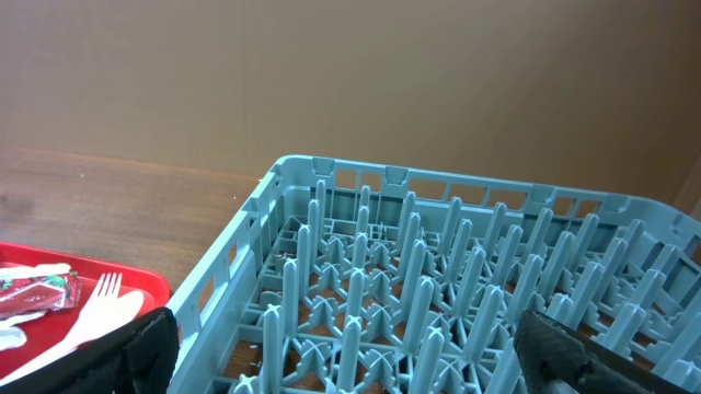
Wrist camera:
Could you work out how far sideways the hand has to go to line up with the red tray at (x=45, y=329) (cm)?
25.8 cm to the left, more or less.

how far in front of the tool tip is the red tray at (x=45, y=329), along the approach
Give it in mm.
It's 152 mm.

